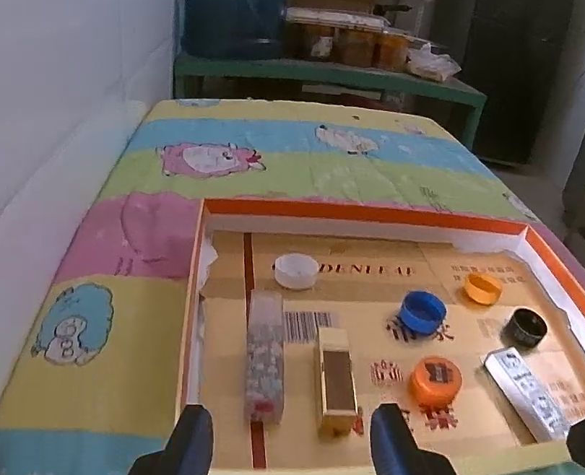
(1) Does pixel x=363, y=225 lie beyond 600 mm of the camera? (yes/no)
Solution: No.
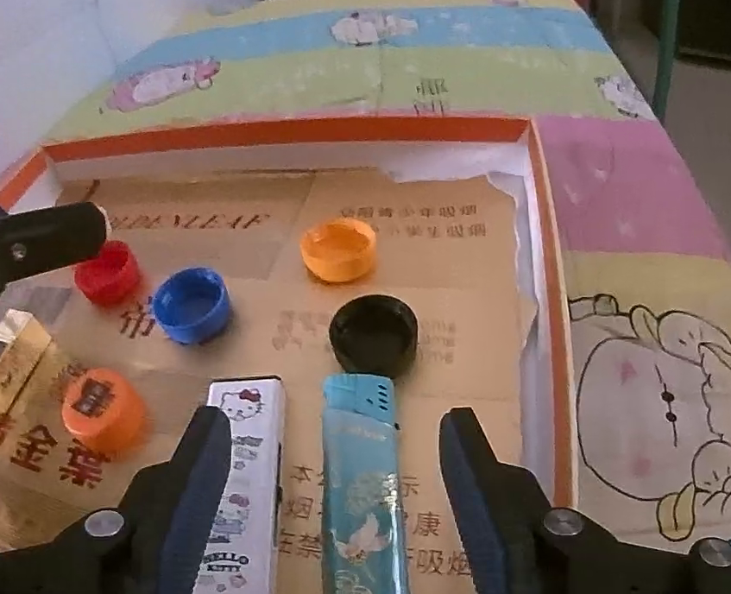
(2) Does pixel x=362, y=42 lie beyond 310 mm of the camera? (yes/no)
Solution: Yes.
